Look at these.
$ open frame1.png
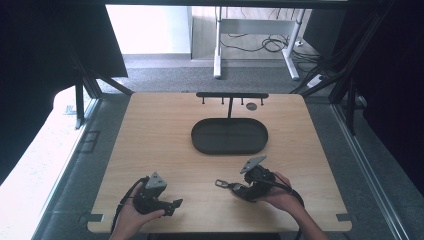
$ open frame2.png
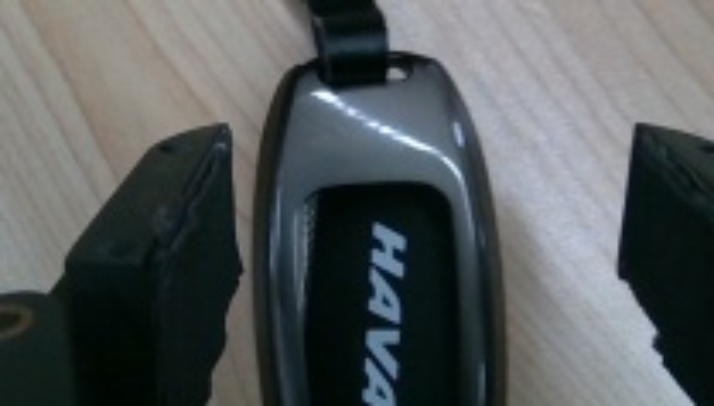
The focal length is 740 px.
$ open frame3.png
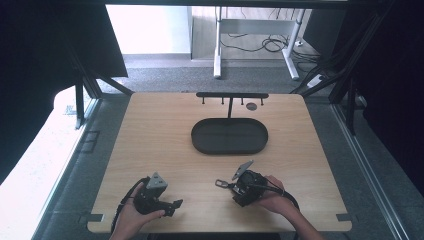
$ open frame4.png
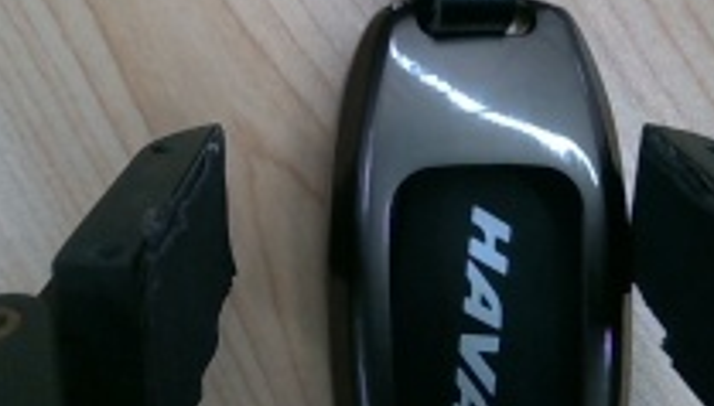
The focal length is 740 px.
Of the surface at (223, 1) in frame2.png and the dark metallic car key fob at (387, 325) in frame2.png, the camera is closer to the dark metallic car key fob at (387, 325) in frame2.png.
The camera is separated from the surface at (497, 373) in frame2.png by 12.3 centimeters.
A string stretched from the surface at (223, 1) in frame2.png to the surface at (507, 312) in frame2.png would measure 8.1 centimeters.
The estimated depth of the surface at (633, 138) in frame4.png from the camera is 11.7 centimeters.
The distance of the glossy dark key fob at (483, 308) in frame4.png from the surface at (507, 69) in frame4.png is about 2.8 centimeters.
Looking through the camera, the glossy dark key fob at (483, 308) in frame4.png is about 8.6 centimeters away.
